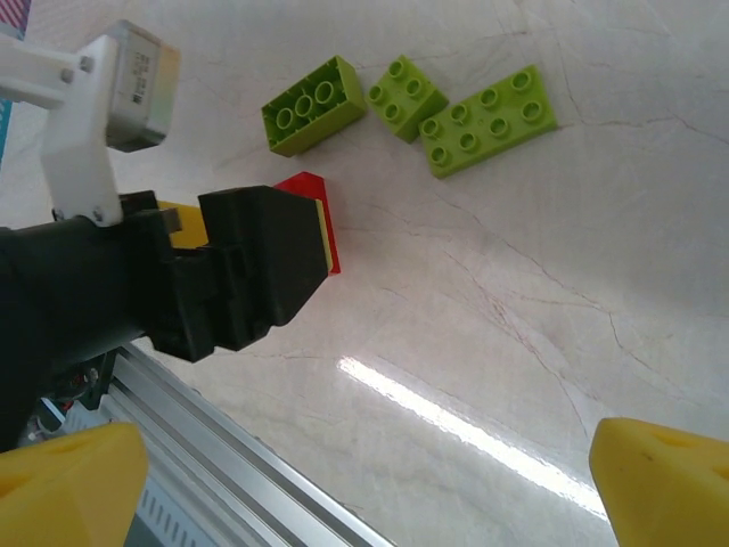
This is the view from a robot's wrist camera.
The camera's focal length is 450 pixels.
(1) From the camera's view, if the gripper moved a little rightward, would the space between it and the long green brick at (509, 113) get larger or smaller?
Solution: smaller
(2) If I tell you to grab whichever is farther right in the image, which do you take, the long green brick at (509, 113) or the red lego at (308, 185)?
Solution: the long green brick
